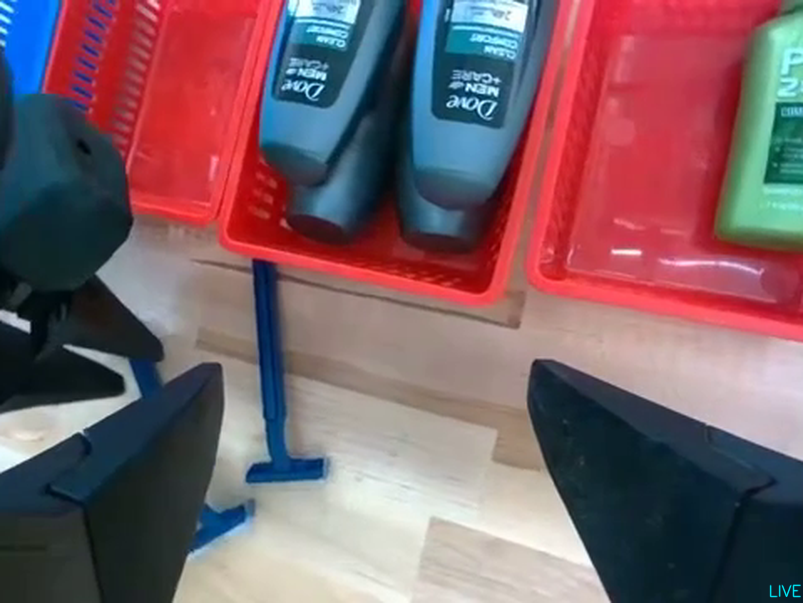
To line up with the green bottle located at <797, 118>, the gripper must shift right.
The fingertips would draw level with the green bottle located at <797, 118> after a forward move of 10.8 cm.
